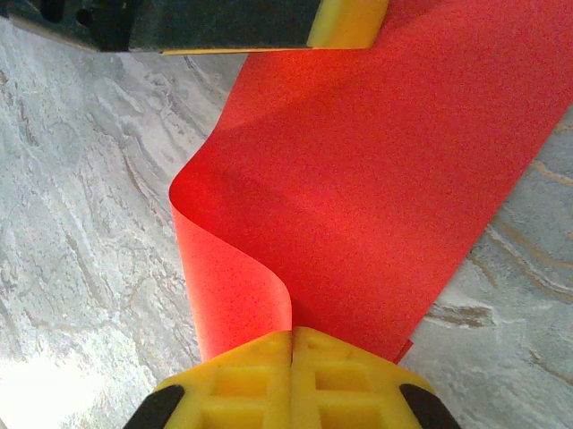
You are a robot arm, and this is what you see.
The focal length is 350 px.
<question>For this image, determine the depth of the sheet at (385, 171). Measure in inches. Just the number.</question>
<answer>3.8</answer>
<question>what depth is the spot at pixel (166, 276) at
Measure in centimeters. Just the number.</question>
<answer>14.9</answer>
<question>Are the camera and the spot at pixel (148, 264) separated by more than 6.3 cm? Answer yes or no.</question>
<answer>Yes.</answer>
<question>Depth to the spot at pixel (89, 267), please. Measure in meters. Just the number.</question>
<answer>0.174</answer>
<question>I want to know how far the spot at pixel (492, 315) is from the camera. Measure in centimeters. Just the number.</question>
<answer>9.2</answer>
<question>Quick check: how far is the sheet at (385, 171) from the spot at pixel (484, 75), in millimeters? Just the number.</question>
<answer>33</answer>
